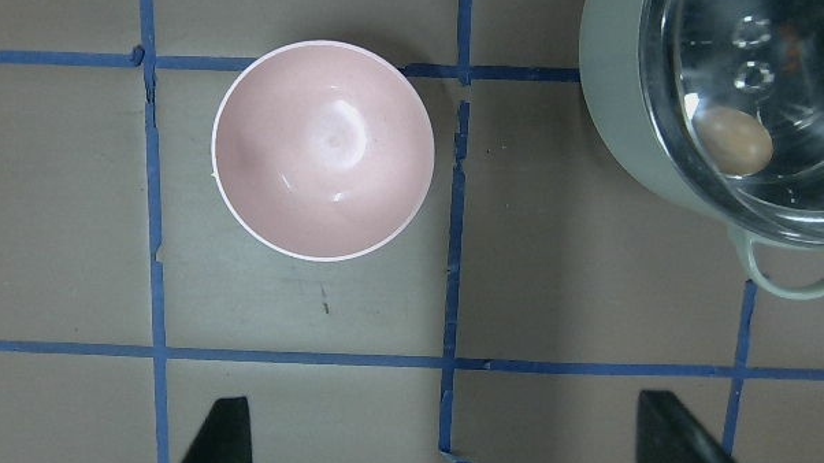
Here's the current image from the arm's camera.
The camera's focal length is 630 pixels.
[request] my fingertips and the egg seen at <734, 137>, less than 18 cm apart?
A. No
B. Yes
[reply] A. No
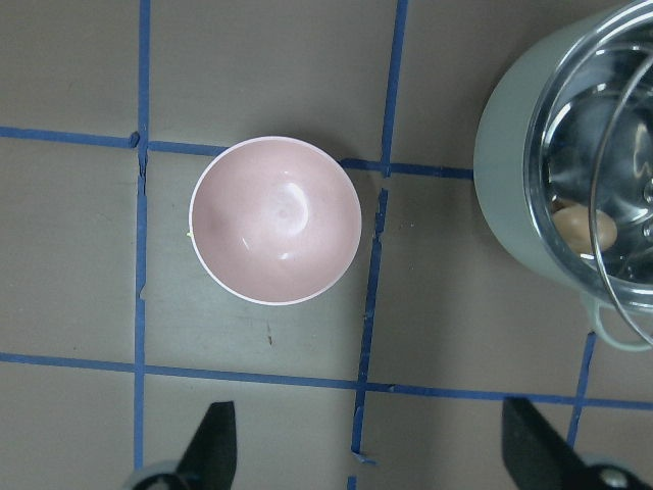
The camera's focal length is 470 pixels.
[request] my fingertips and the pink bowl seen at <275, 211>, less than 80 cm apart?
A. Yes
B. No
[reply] A. Yes
